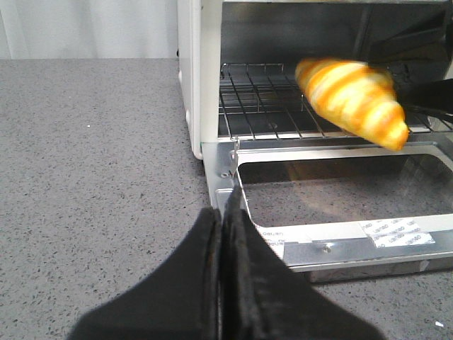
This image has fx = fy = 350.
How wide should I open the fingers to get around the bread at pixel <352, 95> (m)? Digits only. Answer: 0.065
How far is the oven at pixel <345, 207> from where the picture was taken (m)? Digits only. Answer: 0.357
